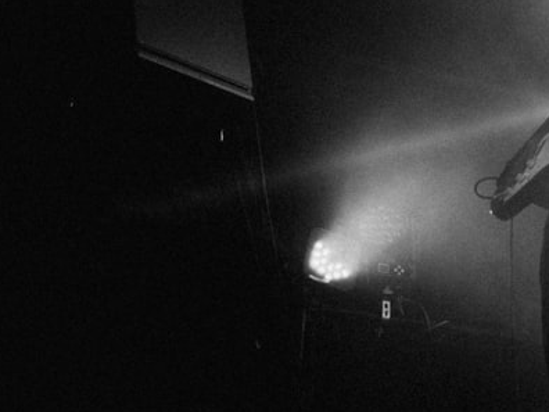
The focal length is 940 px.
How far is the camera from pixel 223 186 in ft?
17.4

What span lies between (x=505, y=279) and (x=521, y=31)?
1768 mm

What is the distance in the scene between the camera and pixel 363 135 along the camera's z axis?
594 centimetres

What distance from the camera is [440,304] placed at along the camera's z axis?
571cm

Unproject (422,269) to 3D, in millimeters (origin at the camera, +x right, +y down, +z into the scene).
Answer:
(919, 396, 5791)

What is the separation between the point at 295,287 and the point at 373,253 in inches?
22.3

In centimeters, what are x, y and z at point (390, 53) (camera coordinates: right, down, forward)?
(78, -102, 621)

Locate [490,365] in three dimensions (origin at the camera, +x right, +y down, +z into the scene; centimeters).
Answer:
(129, 96, 557)

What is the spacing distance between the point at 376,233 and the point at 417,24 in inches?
62.4

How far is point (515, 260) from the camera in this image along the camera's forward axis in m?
6.15

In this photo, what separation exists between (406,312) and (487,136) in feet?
4.80

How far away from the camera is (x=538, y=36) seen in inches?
253

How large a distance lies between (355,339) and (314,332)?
10.6 inches

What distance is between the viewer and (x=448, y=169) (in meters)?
6.09

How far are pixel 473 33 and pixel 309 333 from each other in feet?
8.29

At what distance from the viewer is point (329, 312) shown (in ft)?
17.6

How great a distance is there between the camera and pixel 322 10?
6.02 meters

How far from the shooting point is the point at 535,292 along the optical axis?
6039 mm
